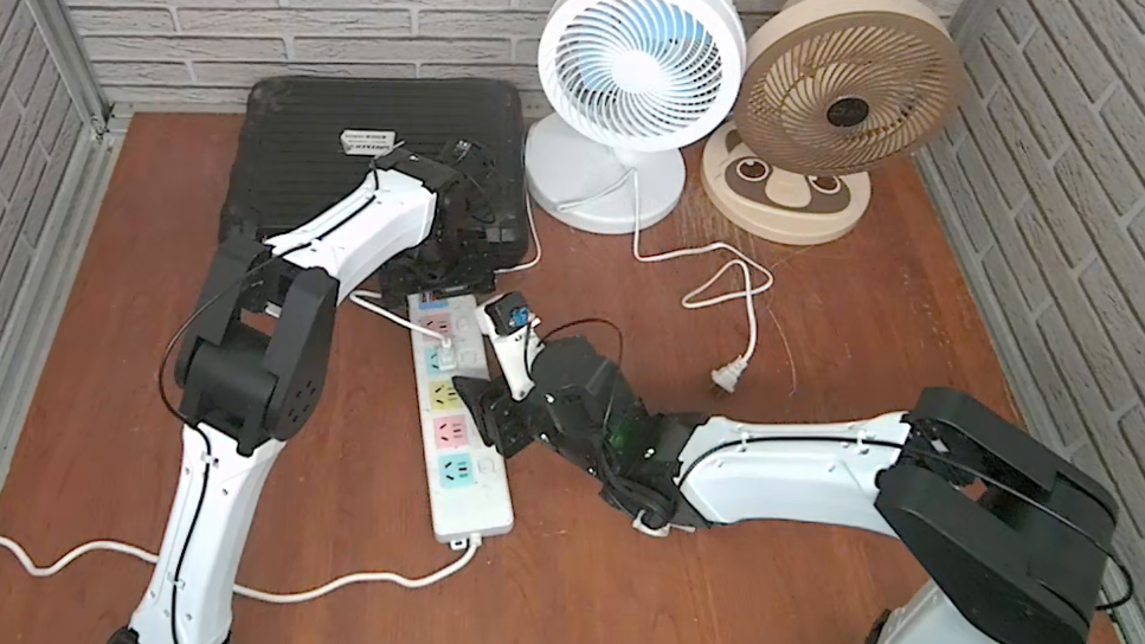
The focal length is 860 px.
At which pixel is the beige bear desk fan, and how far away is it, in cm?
(841, 87), 92.0 cm
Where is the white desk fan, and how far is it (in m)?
(637, 75), 0.937 m
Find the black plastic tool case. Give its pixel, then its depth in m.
(301, 140), 1.088 m
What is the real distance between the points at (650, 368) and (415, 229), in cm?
39.1
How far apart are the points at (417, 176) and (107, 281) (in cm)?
50.6
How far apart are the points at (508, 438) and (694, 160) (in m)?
0.549
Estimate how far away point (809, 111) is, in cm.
94.9
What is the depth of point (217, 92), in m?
1.243
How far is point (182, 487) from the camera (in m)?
0.628
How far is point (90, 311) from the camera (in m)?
1.029
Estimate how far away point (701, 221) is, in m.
1.114
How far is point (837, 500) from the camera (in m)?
0.530
